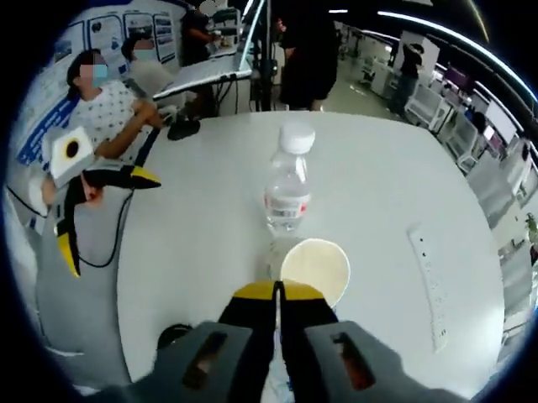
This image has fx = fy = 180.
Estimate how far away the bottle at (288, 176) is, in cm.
18.5
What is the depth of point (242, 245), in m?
0.264
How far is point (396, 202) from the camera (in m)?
0.330
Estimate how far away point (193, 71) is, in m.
0.401
